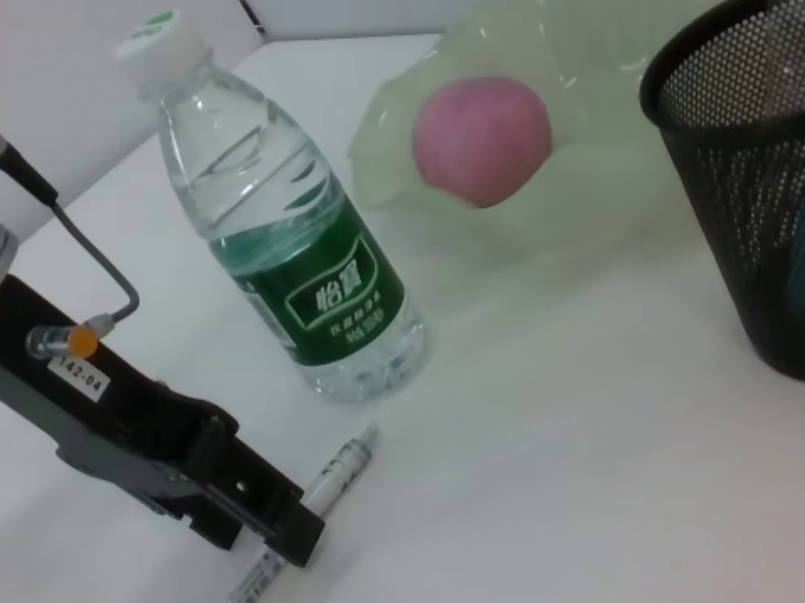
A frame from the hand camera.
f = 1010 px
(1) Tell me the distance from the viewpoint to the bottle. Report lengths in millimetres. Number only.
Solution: 388
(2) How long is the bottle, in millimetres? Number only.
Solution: 179
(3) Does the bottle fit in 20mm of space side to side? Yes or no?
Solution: No
